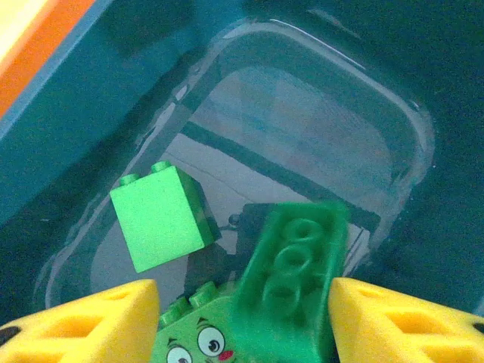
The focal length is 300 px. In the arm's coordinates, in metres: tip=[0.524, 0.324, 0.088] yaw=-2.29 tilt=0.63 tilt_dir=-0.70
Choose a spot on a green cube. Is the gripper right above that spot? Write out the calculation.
Green cube: at (159, 215)
Going straight down, the gripper lands at: (243, 292)
Gap right in the image ≈ -0.037 m
Gap up in the image ≈ 0.027 m
Image right, in the arm's axes = (cos(yaw), sin(yaw)) = (cos(-2.29), sin(-2.29)) = (-0.659, -0.752)
Image up, in the arm's axes = (-sin(yaw), cos(yaw)) = (0.752, -0.659)
Move = gap right * image right + gap up * image up = -0.037 * (-0.659, -0.752) + 0.027 * (0.752, -0.659) = (0.045, 0.010) m
Target = tip + move = (0.524, 0.324) + (0.045, 0.010) = (0.569, 0.334) m
Length of the move = sqrt(0.045^2 + 0.010^2) = 0.046 m
Lined up (within 0.02 m)? 0.046 >= 0.02, so no
